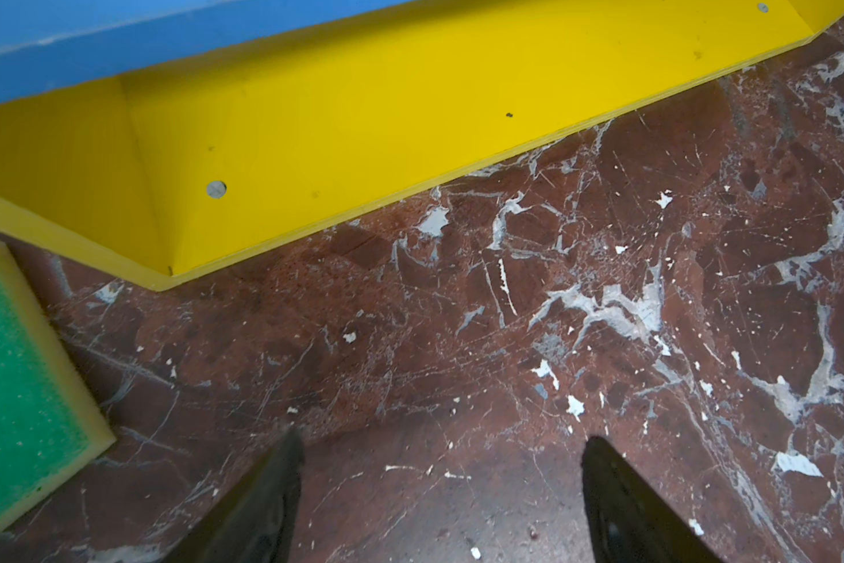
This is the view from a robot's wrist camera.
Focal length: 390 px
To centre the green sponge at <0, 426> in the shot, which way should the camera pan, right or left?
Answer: left
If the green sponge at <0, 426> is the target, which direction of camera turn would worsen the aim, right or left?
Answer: right
